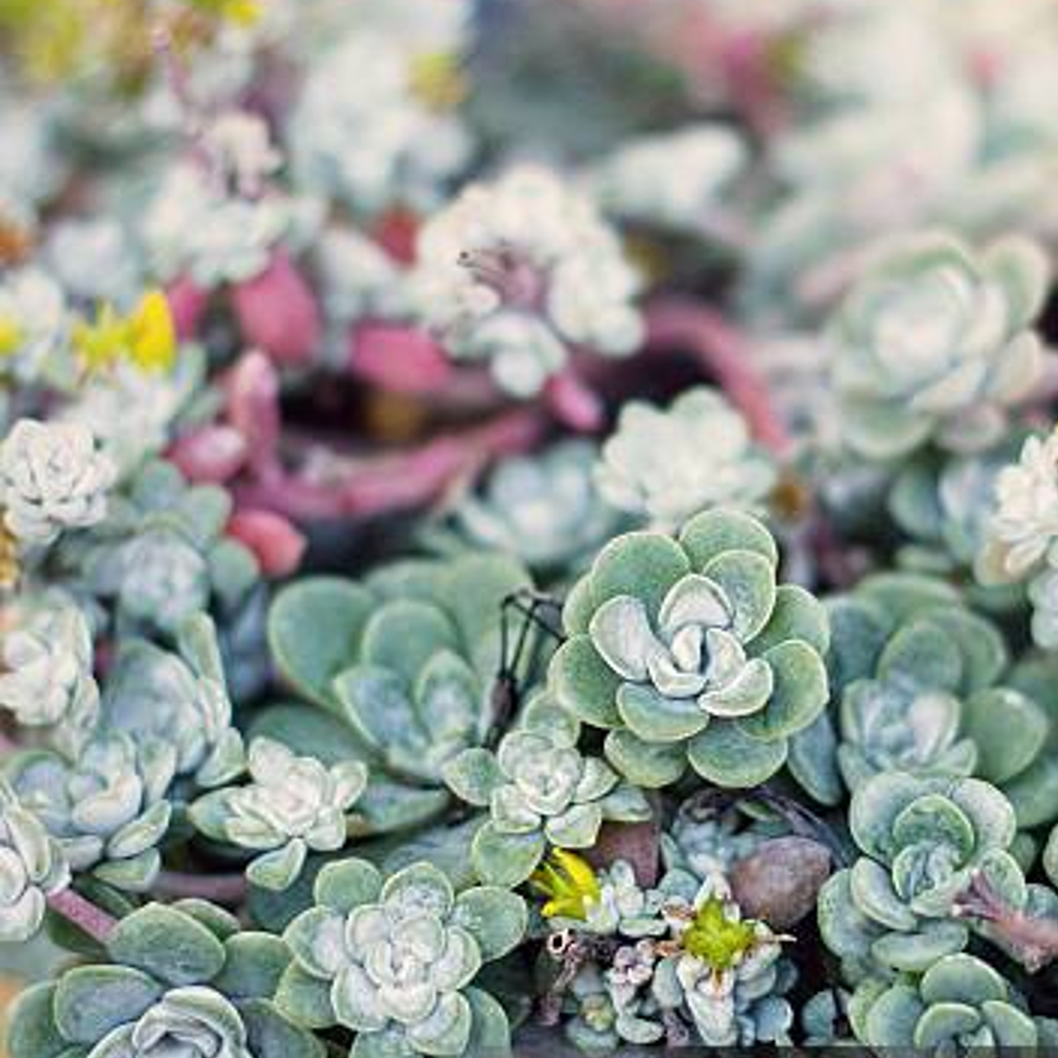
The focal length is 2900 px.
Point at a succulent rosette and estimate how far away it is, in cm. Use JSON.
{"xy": [395, 674], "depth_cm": 32.6}
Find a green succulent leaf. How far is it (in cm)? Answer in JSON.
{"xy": [317, 632], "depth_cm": 33.0}
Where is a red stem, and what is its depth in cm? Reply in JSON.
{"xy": [392, 473], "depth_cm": 35.5}
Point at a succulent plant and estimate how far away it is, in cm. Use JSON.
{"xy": [939, 701], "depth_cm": 31.6}
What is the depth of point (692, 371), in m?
0.383
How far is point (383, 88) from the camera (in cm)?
37.7
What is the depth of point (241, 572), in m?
0.334
